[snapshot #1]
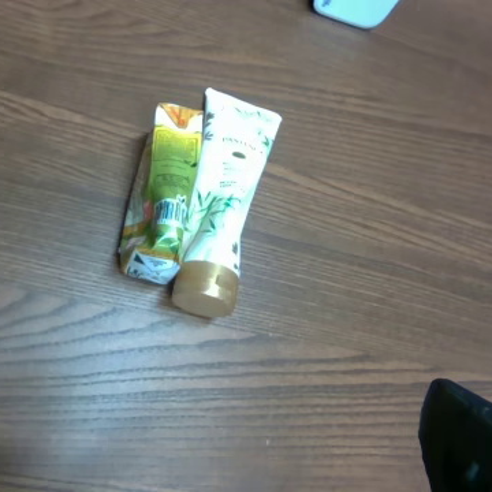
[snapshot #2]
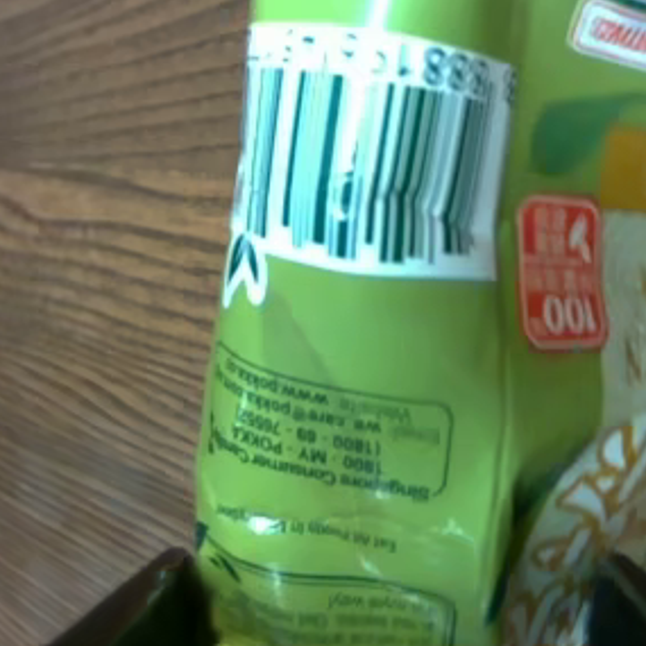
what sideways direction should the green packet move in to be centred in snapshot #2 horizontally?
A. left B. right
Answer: A
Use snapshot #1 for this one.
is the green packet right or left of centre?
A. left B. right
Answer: A
